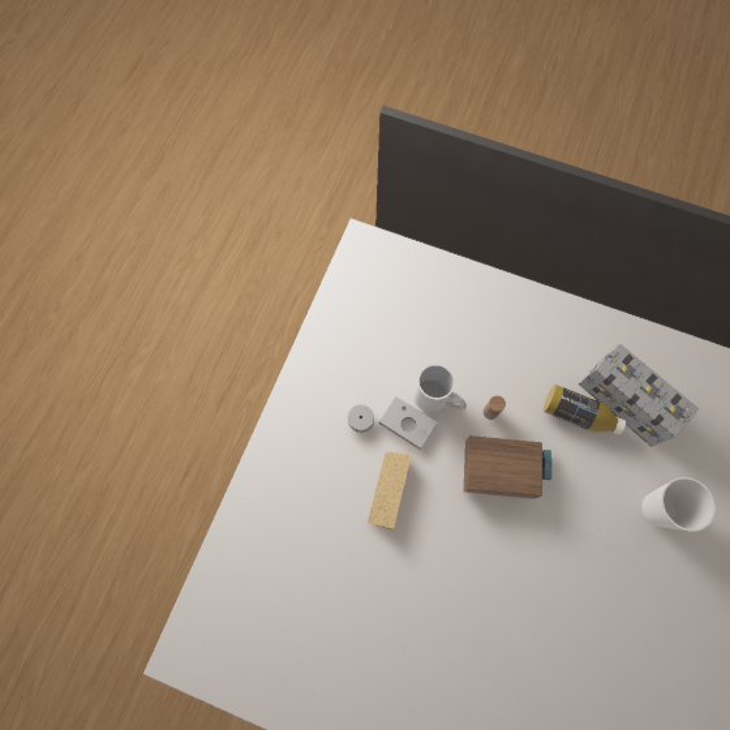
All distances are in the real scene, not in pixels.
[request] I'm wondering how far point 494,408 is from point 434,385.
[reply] about 13 centimetres
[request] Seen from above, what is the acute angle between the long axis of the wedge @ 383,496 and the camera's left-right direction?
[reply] about 75 degrees
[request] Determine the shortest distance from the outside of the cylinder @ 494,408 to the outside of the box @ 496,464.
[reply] about 5 centimetres
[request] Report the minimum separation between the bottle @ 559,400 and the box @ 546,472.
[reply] about 6 centimetres
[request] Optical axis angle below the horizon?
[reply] about 72 degrees
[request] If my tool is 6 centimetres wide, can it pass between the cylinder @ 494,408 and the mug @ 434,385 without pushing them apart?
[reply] no
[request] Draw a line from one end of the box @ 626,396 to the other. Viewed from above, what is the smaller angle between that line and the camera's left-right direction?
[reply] about 45 degrees
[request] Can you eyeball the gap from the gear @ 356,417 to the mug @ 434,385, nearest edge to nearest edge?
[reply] about 9 centimetres
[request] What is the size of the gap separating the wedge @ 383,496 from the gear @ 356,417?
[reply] about 5 centimetres
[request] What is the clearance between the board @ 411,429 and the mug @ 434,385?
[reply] about 1 centimetre
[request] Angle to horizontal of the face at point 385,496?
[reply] about 37 degrees
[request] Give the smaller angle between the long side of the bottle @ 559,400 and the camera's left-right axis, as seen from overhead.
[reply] about 24 degrees
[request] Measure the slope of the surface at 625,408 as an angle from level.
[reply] about 90 degrees
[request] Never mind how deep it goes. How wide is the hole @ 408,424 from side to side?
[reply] about 3 centimetres
